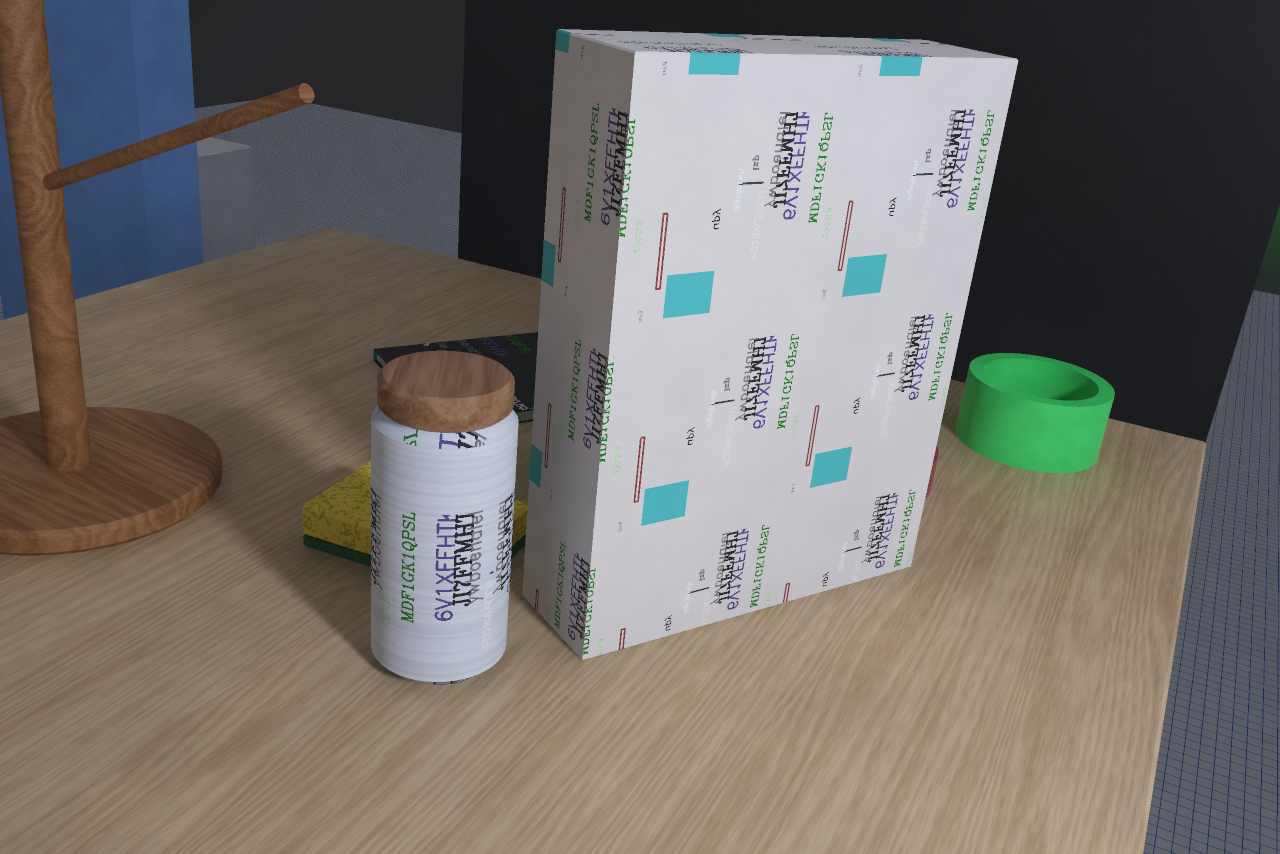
### From where this photo was taken, how far away is the jar near (x=442, y=514)?
Roughly 48.4 cm.

### how far the box near (x=746, y=317) from the jar near (x=442, y=514)
Roughly 15.6 cm.

### Which has the larger distance to the camera, the spot at pixel (x=902, y=274) or the spot at pixel (x=487, y=469)?
The spot at pixel (x=902, y=274).

### Need to know how much deeper the spot at pixel (x=1054, y=453) is than the box near (x=746, y=317).
Roughly 26.5 cm.

### quick q: the spot at pixel (x=540, y=321) under 20 cm from the cam?
No.

### Compare the depth of the spot at pixel (x=168, y=478) and the spot at pixel (x=406, y=562); which is closer to the camera?
The spot at pixel (x=406, y=562).

### Is the separation between the spot at pixel (x=607, y=222) and the camera under 20 cm?
No.

### how far is the spot at pixel (x=168, y=478) from the spot at pixel (x=487, y=469) in real life
Roughly 25.1 cm.

